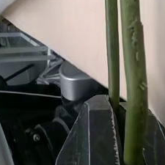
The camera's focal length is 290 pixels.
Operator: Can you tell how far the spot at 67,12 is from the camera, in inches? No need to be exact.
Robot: 6
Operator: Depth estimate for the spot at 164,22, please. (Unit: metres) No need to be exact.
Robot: 0.10
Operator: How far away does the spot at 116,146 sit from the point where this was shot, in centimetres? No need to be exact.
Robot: 6
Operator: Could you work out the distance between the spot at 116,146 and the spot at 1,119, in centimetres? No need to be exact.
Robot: 26
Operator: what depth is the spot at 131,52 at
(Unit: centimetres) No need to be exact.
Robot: 6
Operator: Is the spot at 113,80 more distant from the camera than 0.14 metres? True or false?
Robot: false
